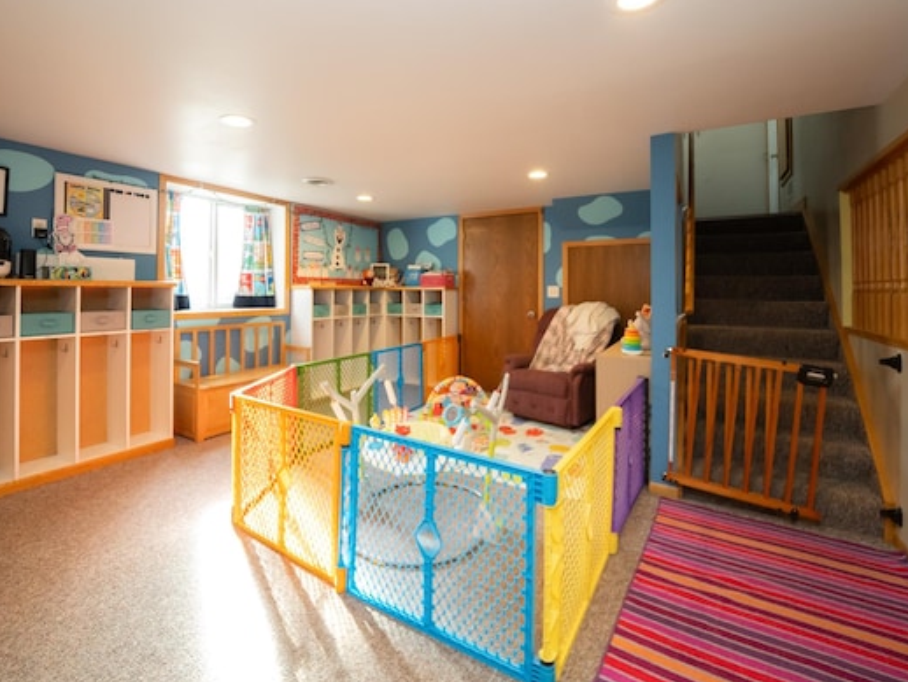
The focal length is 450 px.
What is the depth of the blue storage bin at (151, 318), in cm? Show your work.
Endpoints: (131, 319), (170, 319)
Actual size ≈ 29.9 cm
Size in pixels = 170 − 131 = 39 px
Distance from the camera = focal length × actual size / size in pixels = 450 × 29.9 / 39 = 345.0 cm
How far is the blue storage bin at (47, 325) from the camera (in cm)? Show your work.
Endpoints: (20, 325), (74, 322)
Actual size ≈ 34.2 cm
Size in pixels = √((74 − 20)² + (325 − 322)²) = 54 px
Distance from the camera = focal length × actual size / size in pixels = 450 × 34.2 / 54 = 285.0 cm
